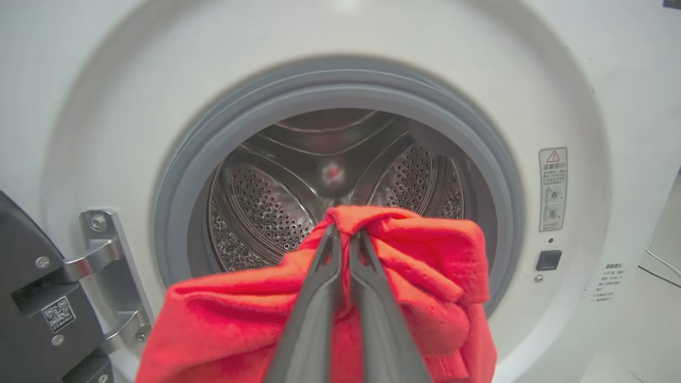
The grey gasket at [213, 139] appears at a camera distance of 159 millimetres.
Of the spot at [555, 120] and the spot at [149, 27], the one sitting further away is the spot at [555, 120].
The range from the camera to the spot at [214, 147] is 162 millimetres.
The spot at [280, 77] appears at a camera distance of 149 millimetres.
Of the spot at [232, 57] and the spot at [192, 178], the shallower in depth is the spot at [232, 57].
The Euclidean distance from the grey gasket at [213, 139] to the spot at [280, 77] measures 56 millimetres.
